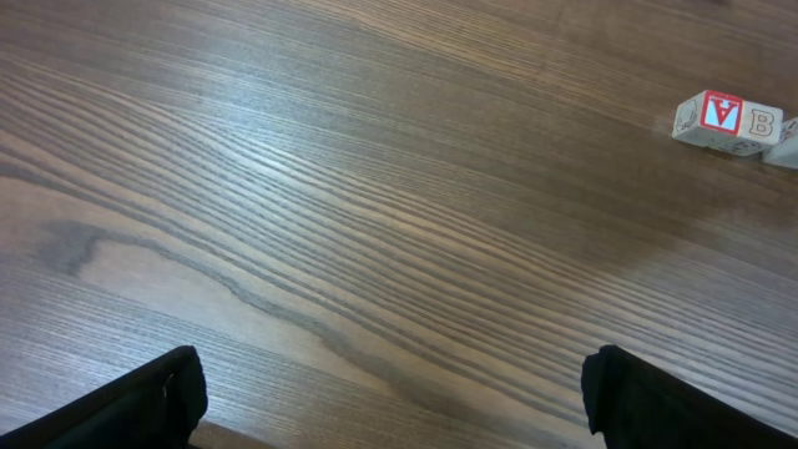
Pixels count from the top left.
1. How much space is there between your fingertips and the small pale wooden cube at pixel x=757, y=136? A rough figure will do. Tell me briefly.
Straight-line range from the fingertips to the small pale wooden cube at pixel x=757, y=136: 351 millimeters.
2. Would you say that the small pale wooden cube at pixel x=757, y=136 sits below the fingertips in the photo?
No.
